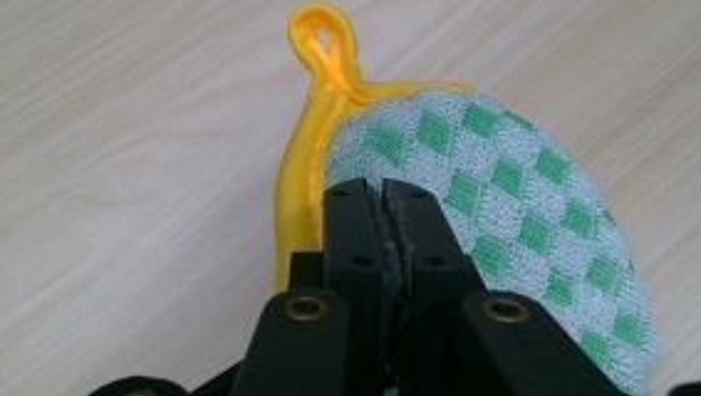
Q1. Estimate how far from the lens the pot holder @ (511, 199) is. Give it in millimetres.
A1. 149 mm.

Q2. Let me know the depth of the surface at (454, 268). Give it in millimetres.
A2. 82 mm.

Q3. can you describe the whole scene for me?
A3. a checked fabric pad in green and pale grey lies on a light surface with a wood grain look. it has a shiny yellow edge with a loop at one corner. the black jaws of a gripper come in from the bottom and cover part of it.

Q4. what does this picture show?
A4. a black gripper is over a green and pale grey checked fabric pad with yellow trim and a hanging loop, on a light wood-look surface.

Q5. For the log: distance between the surface at (147, 216) and the surface at (241, 327)? Give it in millimetres.
A5. 53 mm.

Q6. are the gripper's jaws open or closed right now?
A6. closed, or very nearly

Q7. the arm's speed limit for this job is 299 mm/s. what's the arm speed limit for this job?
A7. the arm speed limit is 299 mm/s.

Q8. How far would I have to move to get from the surface at (26, 362) to the pot holder @ (511, 199) in a straight line? Give it in millimetres.
A8. 162 mm.

